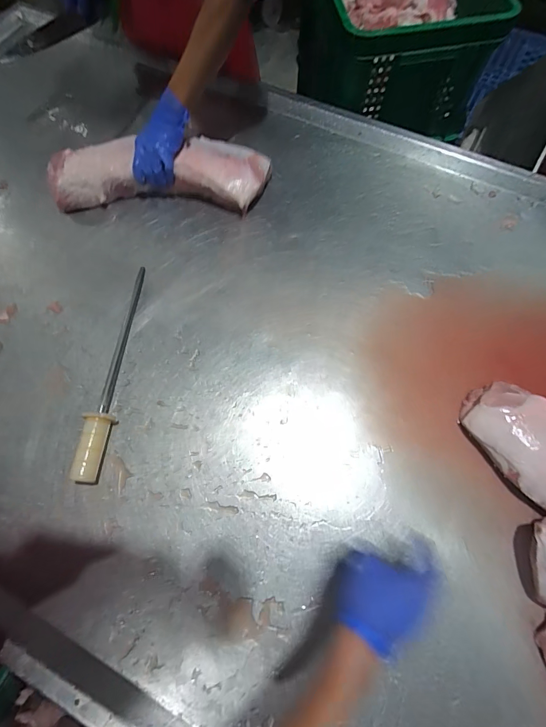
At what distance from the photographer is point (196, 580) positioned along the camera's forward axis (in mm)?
497

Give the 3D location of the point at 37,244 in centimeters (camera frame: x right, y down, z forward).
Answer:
(-50.4, -25.6, 73.6)

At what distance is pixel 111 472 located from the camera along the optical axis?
1.789 feet

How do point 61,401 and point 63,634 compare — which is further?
point 61,401

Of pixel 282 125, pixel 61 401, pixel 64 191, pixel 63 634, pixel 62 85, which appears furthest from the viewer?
pixel 62 85

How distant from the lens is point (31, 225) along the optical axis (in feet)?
2.467

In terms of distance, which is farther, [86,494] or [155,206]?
[155,206]

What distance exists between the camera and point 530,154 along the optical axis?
104.5cm

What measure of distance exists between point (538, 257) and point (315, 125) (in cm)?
57.7

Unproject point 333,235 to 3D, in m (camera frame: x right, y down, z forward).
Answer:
(0.126, -0.267, 0.714)

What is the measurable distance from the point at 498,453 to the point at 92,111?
1.234m

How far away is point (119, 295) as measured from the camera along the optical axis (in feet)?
2.199

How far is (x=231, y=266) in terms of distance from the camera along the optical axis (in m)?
0.692

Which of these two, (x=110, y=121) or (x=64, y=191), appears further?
(x=110, y=121)

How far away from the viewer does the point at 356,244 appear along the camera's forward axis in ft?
2.346

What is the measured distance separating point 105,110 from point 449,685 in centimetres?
137.4

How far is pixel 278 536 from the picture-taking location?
51.8 cm

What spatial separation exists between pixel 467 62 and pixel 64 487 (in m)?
1.212

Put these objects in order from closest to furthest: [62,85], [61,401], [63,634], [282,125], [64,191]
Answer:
[63,634] → [61,401] → [64,191] → [282,125] → [62,85]

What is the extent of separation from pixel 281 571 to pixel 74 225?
30.89 inches

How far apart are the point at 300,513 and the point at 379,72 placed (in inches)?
37.15

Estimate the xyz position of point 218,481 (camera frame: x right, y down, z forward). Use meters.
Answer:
(-0.087, 0.188, 0.547)

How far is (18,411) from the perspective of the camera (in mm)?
592
